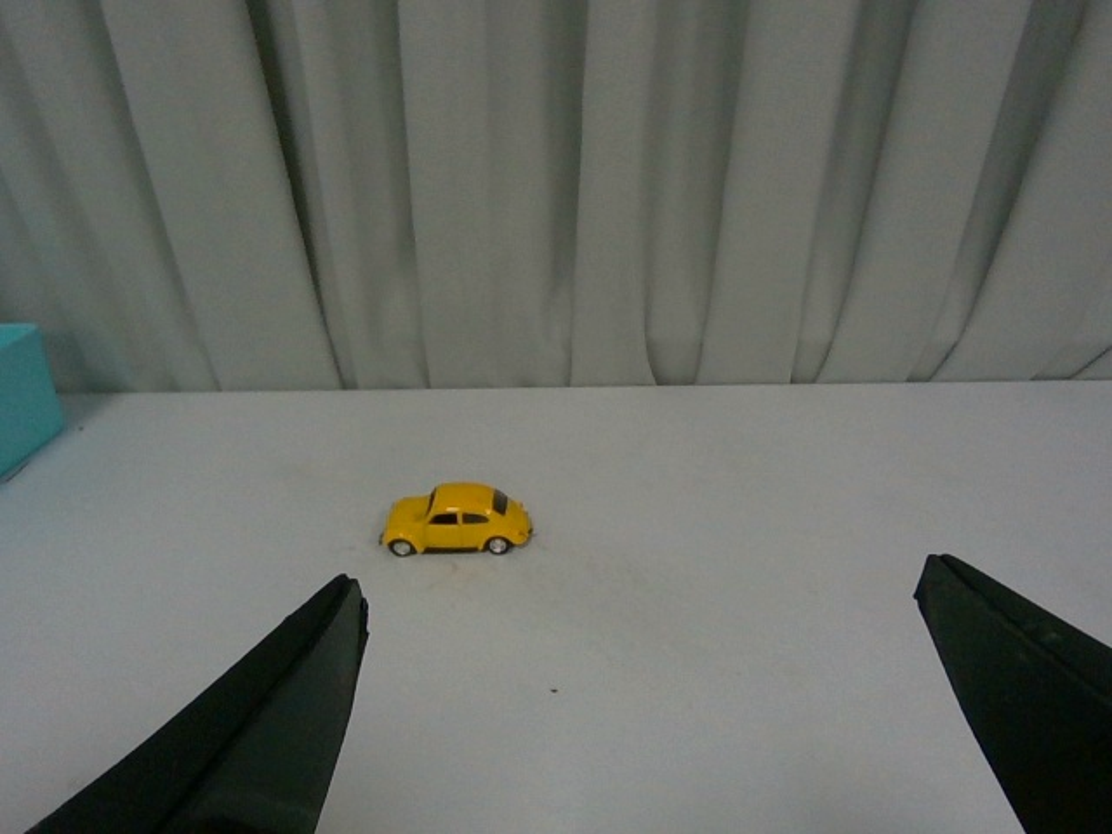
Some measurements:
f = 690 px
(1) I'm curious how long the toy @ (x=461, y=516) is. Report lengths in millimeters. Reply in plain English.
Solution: Judging from the image, the toy @ (x=461, y=516) is about 98 millimeters long.
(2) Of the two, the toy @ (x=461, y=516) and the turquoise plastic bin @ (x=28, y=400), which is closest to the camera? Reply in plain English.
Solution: The toy @ (x=461, y=516) and the turquoise plastic bin @ (x=28, y=400) differ in depth, and the closer of them is the toy.
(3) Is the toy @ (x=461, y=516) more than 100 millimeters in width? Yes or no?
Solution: No
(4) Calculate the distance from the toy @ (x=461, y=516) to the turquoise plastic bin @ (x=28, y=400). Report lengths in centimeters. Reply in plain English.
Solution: The actual distance between the toy @ (x=461, y=516) and the turquoise plastic bin @ (x=28, y=400) is close to 41.7 centimeters.
